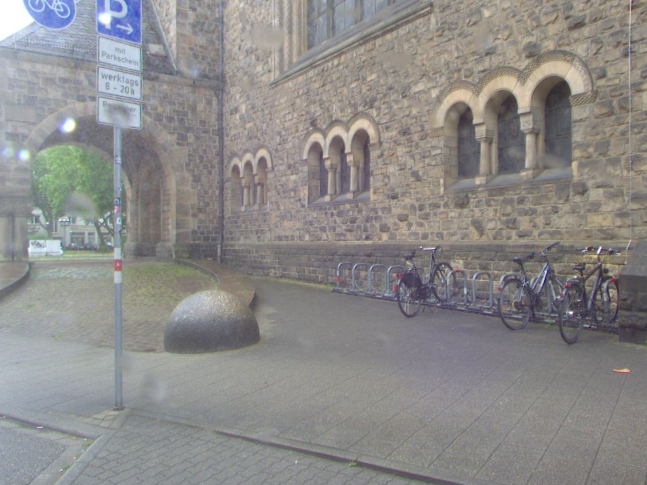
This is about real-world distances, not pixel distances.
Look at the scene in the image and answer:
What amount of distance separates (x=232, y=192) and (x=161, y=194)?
5.20 meters

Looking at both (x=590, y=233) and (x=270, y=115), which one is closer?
(x=590, y=233)

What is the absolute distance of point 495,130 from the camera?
10.3 m

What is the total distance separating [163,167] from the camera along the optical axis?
21027mm

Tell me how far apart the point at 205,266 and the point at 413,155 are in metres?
7.99

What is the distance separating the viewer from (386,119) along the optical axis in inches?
497

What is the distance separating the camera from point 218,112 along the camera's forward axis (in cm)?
2059

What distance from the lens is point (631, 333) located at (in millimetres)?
6605

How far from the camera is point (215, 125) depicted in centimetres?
2049

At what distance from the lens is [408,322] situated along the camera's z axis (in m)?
8.85

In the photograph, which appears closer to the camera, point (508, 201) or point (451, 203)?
point (508, 201)

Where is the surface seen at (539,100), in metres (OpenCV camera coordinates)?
(3.69, -2.34, 9.41)

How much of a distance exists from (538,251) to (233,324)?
201 inches

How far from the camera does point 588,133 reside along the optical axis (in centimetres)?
844

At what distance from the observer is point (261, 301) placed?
1202cm

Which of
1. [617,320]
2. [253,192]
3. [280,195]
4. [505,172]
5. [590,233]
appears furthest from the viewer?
[253,192]

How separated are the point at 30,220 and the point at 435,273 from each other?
13.5 metres

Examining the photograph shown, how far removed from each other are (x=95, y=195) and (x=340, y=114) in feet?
190

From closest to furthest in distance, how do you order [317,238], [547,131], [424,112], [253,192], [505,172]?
[547,131] < [505,172] < [424,112] < [317,238] < [253,192]

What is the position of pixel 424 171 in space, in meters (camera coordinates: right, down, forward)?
(2.10, -1.42, 11.55)

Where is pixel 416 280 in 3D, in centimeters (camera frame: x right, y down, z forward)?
(158, 62, 944)

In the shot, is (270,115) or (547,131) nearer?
(547,131)

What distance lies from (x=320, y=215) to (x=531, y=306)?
775 centimetres
